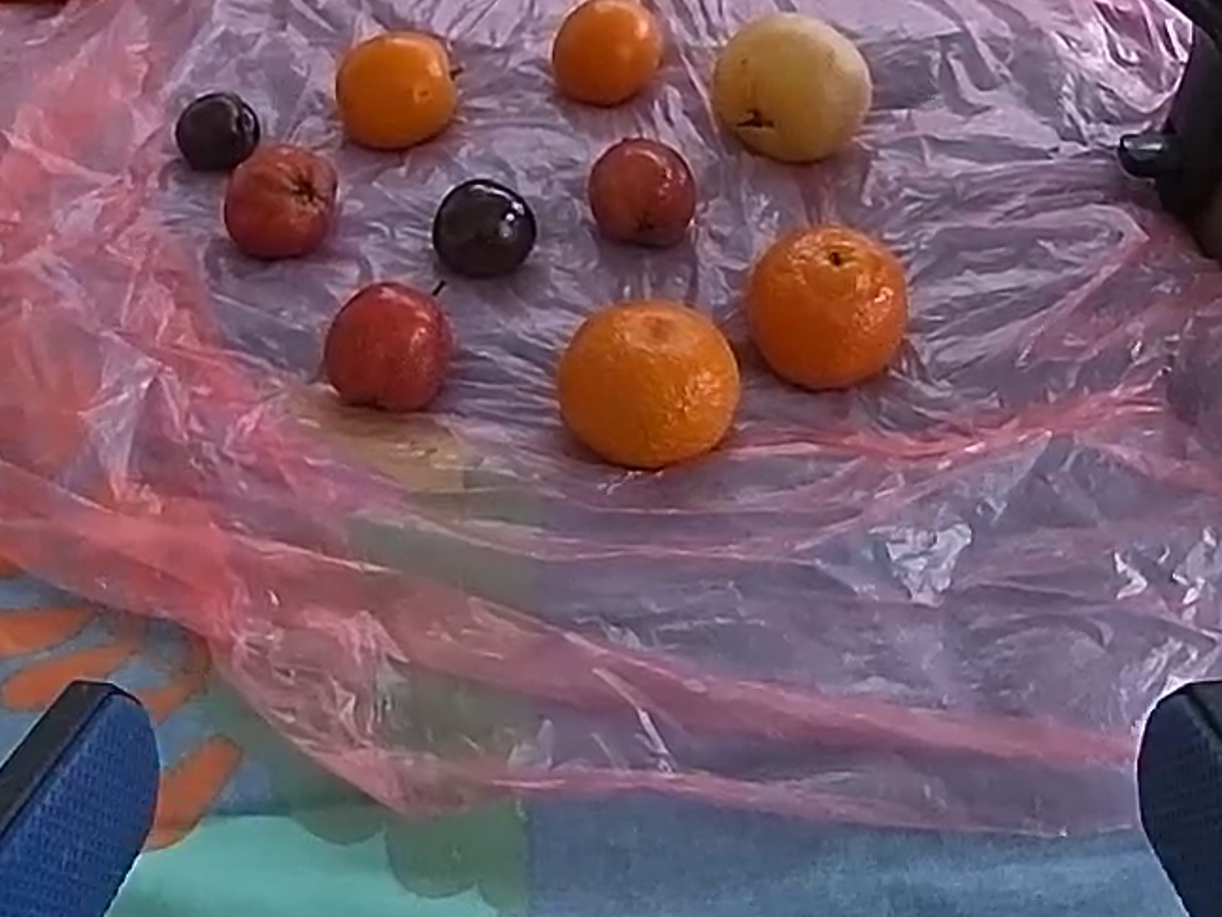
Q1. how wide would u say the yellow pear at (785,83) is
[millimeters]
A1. I'd put it at 51 millimeters.

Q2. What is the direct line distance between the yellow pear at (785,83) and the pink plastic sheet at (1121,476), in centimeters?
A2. Around 16.3 centimeters.

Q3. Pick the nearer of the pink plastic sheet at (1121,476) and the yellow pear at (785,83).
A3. The pink plastic sheet is the nearer one.

